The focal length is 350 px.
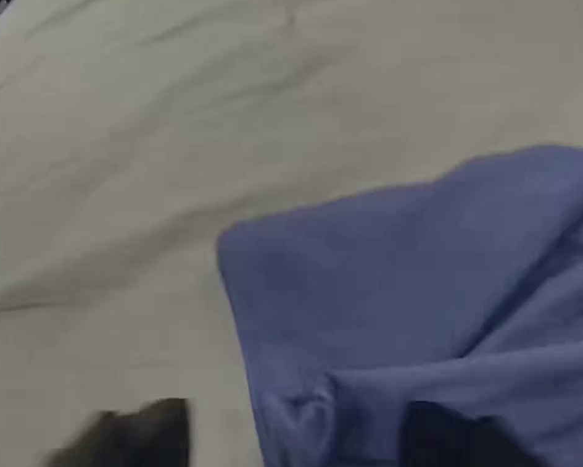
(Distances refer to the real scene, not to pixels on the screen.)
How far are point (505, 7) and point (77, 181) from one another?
1.189 feet

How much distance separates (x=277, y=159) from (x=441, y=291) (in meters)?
0.111

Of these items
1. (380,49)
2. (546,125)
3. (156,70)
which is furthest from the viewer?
(156,70)

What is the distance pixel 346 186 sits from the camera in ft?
0.582

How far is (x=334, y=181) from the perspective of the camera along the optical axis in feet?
0.591

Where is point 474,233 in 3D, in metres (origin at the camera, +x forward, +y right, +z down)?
(0.148, 0.084, -0.001)

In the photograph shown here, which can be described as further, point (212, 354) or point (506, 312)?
point (212, 354)

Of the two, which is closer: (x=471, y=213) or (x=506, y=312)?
(x=506, y=312)

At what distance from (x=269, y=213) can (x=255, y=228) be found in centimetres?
1.2

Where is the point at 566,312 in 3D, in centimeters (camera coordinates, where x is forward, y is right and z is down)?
(12.5, 12.5, 3.4)

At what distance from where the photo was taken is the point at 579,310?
0.125m

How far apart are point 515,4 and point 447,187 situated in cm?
21.0

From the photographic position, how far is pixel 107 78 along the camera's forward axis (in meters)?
0.276

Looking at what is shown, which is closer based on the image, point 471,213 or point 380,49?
point 471,213

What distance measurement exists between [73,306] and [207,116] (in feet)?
0.489

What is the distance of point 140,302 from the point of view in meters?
0.179

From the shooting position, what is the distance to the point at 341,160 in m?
0.184

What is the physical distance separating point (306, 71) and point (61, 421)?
0.269m

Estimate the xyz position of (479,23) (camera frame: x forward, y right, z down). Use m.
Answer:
(0.210, 0.140, -0.160)

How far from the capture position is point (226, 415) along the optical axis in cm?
14.6

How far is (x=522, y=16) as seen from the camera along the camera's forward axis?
207mm

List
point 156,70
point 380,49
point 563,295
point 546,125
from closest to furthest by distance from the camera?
point 563,295
point 546,125
point 380,49
point 156,70

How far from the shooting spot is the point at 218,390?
152mm
